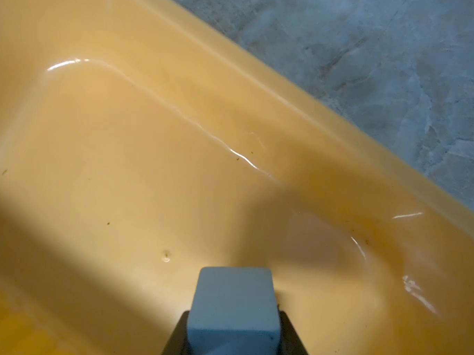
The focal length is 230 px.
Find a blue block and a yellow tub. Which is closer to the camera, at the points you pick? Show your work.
Blue block: pixel (233, 317), depth ≈ 7.4 cm
Yellow tub: pixel (108, 155), depth ≈ 12.8 cm
Compare the depths: 7.4 < 12.8
Answer: blue block
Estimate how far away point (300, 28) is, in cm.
12.8
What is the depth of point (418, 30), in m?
0.13
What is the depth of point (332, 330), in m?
0.12
